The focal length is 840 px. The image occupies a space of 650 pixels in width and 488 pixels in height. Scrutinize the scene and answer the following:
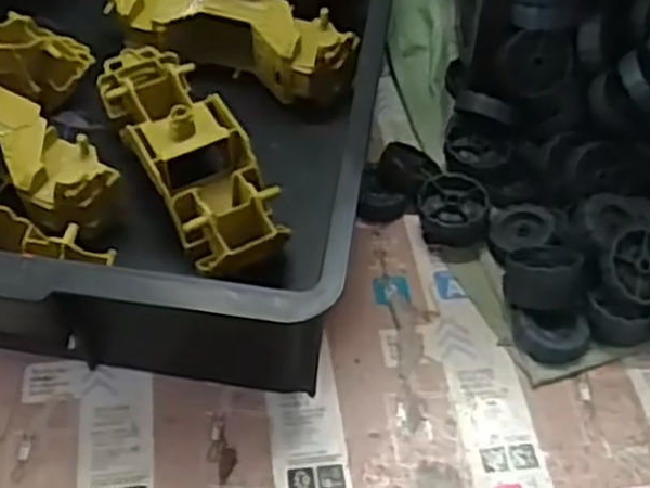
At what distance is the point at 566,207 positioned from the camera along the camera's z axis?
0.474 metres

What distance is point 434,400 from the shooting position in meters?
0.435

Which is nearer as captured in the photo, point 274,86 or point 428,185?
point 428,185

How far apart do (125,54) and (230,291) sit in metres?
0.248

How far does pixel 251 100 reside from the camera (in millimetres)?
563

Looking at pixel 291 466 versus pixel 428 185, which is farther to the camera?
pixel 428 185

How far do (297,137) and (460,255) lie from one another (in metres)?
0.138

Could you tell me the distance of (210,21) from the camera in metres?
0.545

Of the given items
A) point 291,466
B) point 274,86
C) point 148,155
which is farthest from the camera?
point 274,86

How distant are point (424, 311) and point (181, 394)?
14.0 cm

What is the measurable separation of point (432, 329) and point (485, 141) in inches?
5.02

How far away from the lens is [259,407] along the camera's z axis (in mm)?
429

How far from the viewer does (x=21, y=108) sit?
0.476 metres

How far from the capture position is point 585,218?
1.489 feet

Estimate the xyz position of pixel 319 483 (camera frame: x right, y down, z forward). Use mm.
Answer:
(-3, 115, 405)

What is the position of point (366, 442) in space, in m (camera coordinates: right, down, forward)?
(0.021, 0.099, 0.420)

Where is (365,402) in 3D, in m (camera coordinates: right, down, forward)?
(0.021, 0.082, 0.434)

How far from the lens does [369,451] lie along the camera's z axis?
417 mm

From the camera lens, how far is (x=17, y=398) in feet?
1.393

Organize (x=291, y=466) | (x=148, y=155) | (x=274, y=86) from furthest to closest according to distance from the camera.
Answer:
(x=274, y=86) → (x=148, y=155) → (x=291, y=466)

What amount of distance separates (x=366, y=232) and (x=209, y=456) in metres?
0.165

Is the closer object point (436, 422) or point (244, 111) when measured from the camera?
point (436, 422)

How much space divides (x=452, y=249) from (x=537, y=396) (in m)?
0.101
